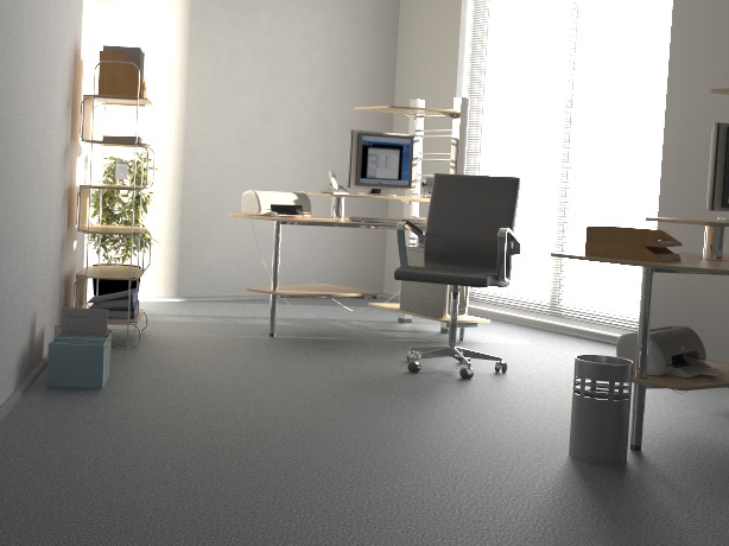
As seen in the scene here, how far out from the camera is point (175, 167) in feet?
25.7

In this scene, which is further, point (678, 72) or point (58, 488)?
point (678, 72)

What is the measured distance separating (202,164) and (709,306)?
12.3 ft

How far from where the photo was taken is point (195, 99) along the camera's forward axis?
7.86 metres

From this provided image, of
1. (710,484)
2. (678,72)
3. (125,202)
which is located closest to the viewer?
(710,484)

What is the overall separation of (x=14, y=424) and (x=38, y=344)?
1084 mm

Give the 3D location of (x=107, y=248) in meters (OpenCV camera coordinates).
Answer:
(-1.73, -0.16, 6.98)

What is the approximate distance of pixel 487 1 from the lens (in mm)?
8226

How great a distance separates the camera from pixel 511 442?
13.7 ft

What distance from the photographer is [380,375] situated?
5400 mm

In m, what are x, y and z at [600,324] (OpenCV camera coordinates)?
(1.57, 0.34, 7.21)

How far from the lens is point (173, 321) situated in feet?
22.5

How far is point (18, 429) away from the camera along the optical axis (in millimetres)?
3848

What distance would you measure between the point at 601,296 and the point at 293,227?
2514 millimetres

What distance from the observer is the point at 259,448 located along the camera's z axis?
3.82 metres

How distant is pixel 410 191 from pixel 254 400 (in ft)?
10.1

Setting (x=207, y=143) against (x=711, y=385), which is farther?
(x=207, y=143)

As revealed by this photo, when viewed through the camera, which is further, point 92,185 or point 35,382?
point 92,185

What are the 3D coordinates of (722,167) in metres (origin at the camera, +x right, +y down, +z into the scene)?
(1.52, -0.45, 4.62)

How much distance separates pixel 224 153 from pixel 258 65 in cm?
75

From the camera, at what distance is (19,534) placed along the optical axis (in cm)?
277

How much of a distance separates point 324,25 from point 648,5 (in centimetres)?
263

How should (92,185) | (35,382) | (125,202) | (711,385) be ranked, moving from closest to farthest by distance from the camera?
(711,385) → (35,382) → (92,185) → (125,202)
